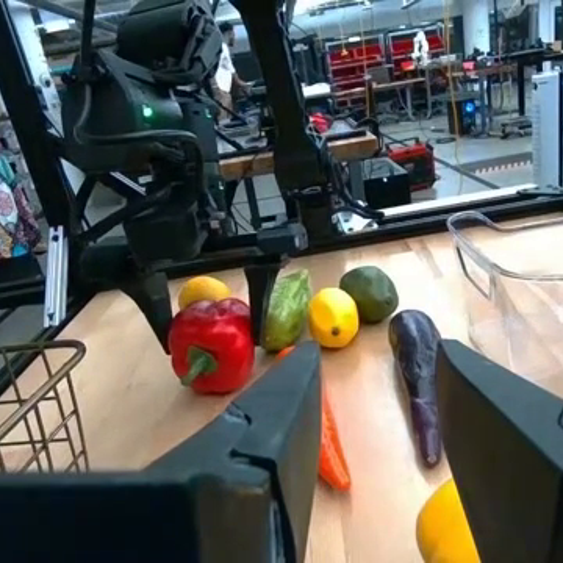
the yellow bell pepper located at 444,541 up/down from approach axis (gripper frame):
Down 11.7 cm.
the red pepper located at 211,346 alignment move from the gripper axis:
Left 10.2 cm; down 13.7 cm.
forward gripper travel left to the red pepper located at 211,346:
27.6 cm.
